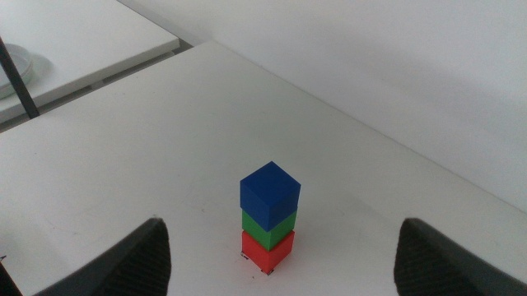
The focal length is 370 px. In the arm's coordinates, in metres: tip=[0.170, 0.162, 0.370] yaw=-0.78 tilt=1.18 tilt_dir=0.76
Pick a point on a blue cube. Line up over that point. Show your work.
Blue cube: at (269, 188)
Spot straight below the gripper: below the picture
Error right in the picture ≈ 0.013 m
Error up in the picture ≈ 0.206 m
Picture right, in the arm's axes = (cos(yaw), sin(yaw)) = (cos(-0.78), sin(-0.78)) = (0.711, -0.703)
Picture up, in the arm's axes = (-sin(yaw), cos(yaw)) = (0.703, 0.711)
Move = error right × picture right + error up × picture up = 0.013 × (0.711, -0.703) + 0.206 × (0.703, 0.711) = (0.154, 0.137) m
Target = tip + move = (0.170, 0.162) + (0.154, 0.137) = (0.324, 0.299) m
Distance to move = √(0.154² + 0.137²) = 0.206 m
Already lined up (within 0.02 m)? 0.206 ≥ 0.02, so no
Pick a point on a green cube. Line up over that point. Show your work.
Green cube: at (269, 238)
Spot straight below the gripper: below the picture
Error right in the picture ≈ 0.019 m
Error up in the picture ≈ 0.187 m
Picture right, in the arm's axes = (cos(yaw), sin(yaw)) = (cos(-0.78), sin(-0.78)) = (0.711, -0.703)
Picture up, in the arm's axes = (-sin(yaw), cos(yaw)) = (0.703, 0.711)
Move = error right × picture right + error up × picture up = 0.019 × (0.711, -0.703) + 0.187 × (0.703, 0.711) = (0.145, 0.120) m
Target = tip + move = (0.170, 0.162) + (0.145, 0.120) = (0.315, 0.282) m
Distance to move = √(0.145² + 0.120²) = 0.188 m
Already lined up (within 0.02 m)? 0.188 ≥ 0.02, so no
